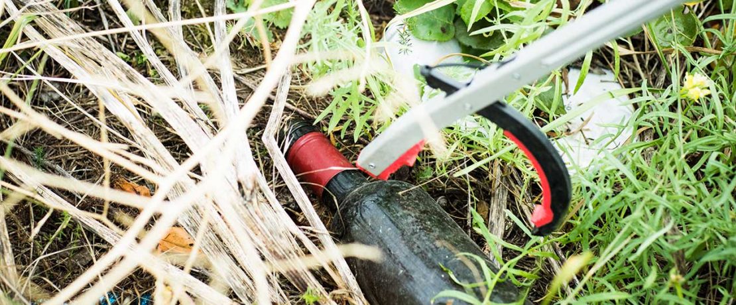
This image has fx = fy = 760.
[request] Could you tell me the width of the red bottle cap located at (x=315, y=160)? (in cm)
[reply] Approx. 3.3 cm.
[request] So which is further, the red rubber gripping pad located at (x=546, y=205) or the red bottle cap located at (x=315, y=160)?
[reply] The red bottle cap.
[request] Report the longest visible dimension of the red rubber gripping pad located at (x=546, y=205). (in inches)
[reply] Approx. 2.2 in.
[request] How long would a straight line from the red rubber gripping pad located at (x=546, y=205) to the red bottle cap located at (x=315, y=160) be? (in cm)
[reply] Approx. 16.6 cm.
